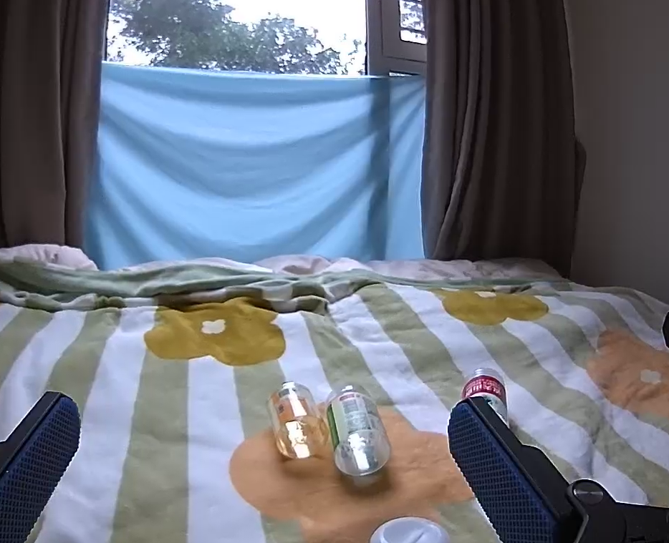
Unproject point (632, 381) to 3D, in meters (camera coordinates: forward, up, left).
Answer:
(0.632, -0.186, -0.532)

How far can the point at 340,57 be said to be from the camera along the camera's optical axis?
136.8 cm

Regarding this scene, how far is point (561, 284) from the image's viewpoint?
1.120 m

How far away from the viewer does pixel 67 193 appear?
1041 millimetres

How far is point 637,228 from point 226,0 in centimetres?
148.6

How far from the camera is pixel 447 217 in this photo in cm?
138.1

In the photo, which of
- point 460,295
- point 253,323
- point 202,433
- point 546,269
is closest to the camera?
point 202,433

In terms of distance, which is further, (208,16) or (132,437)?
(208,16)

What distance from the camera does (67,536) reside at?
29.8 centimetres

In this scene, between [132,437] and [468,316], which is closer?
[132,437]

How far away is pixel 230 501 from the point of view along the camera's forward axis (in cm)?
39.3

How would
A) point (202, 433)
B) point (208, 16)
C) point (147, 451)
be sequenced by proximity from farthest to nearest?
point (208, 16) > point (202, 433) > point (147, 451)

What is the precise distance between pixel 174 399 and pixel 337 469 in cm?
25.1

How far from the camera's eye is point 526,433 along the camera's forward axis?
52.3cm

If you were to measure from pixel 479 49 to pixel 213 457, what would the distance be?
52.13 inches

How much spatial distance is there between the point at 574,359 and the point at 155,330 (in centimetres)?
75.6

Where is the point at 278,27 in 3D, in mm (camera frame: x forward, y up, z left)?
(1275, 793, 154)

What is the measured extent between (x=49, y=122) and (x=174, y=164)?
1.335 ft

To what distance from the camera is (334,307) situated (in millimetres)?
913

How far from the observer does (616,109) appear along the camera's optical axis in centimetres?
117.1

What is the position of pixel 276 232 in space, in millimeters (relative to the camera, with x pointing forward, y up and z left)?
(1400, 126, 185)

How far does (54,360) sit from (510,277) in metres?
1.166
